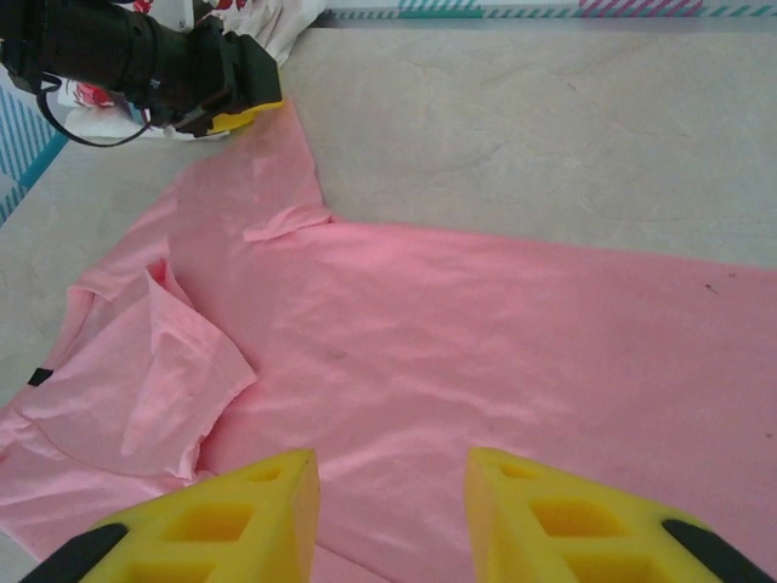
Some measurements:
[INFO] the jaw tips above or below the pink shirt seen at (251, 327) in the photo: below
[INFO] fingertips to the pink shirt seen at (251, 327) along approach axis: 9 in
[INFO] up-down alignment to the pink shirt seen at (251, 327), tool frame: down 4 in
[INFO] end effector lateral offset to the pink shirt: left 4 in
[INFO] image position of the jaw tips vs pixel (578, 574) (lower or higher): higher
